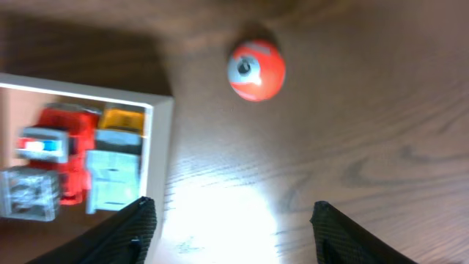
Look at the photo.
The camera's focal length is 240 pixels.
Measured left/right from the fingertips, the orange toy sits 0.021 meters to the right.
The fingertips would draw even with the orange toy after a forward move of 0.151 meters.
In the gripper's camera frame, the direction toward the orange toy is up.
